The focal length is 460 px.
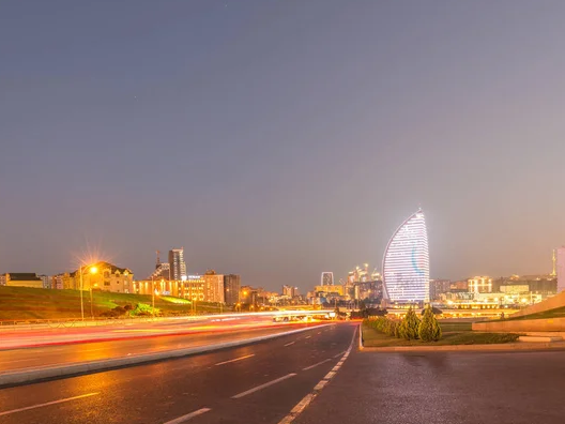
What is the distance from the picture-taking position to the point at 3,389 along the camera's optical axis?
1214 cm

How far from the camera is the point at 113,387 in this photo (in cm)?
1209

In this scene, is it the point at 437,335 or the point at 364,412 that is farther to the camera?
the point at 437,335

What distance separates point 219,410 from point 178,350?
13745mm

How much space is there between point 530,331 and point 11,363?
32.0m

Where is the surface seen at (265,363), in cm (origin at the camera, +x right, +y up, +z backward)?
(-67, -609, -1840)

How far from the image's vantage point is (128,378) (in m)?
13.8

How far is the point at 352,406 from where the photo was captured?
910 centimetres

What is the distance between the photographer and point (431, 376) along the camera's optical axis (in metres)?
13.1

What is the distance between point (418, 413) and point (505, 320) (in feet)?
114

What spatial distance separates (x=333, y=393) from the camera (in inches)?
418

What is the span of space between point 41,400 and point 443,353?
16.0m

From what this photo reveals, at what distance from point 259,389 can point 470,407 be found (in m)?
5.07

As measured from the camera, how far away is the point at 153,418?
8.26 m

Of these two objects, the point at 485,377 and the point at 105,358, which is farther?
the point at 105,358

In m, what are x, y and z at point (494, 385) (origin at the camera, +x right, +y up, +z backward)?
(5.08, -4.17, -11.06)

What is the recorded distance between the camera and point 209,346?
25116 mm

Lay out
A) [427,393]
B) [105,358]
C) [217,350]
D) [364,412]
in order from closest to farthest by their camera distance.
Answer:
[364,412] < [427,393] < [105,358] < [217,350]

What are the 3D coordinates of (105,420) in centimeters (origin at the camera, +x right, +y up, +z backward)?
(-319, -375, -820)

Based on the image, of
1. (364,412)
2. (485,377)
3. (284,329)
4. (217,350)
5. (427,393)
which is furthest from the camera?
(284,329)

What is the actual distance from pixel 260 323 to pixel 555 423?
6474 cm

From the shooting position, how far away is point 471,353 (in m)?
19.6

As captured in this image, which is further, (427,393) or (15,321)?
(15,321)
